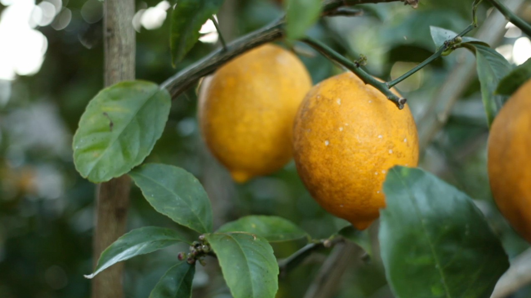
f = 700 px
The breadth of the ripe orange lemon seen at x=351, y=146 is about 6.6 centimetres.
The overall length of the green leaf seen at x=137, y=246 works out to 5.3 centimetres.
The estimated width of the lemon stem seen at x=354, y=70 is 0.5 centimetres.
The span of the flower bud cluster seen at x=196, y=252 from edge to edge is 1.4 centimetres.
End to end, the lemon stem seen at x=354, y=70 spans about 6.3 centimetres.
